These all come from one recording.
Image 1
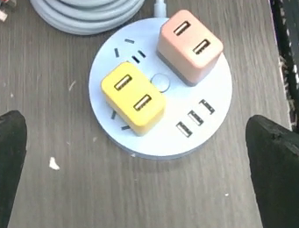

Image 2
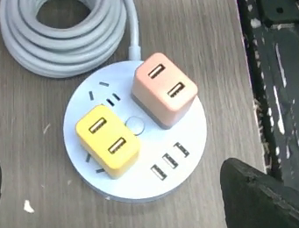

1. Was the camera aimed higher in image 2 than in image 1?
Yes.
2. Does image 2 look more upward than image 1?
Yes.
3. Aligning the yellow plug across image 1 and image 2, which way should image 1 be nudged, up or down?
Down.
